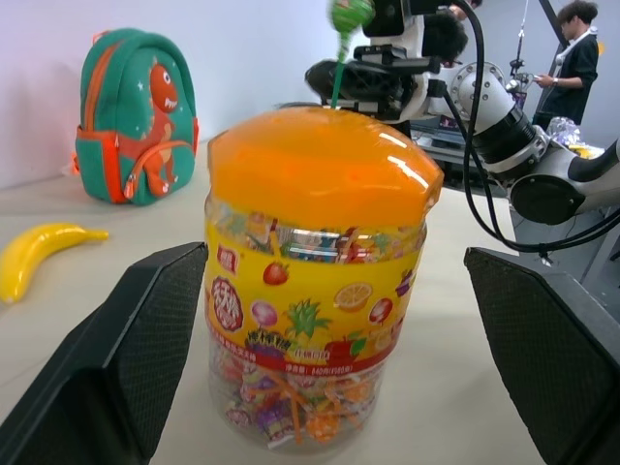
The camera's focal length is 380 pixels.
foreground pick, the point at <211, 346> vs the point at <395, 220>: The point at <395, 220>.
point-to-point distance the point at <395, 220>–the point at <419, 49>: 215 millimetres.
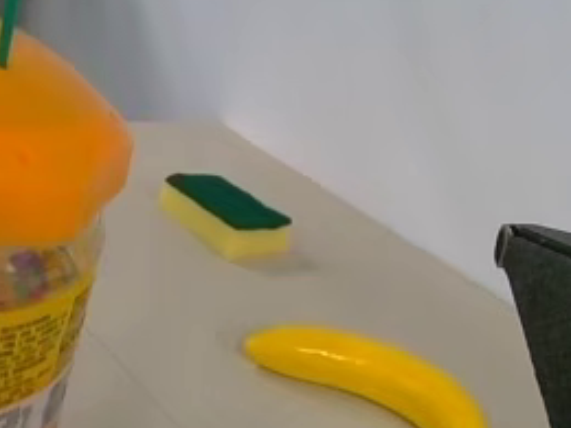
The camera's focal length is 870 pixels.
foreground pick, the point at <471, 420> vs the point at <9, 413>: The point at <9, 413>.
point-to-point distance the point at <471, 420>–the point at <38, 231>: 353 millimetres.
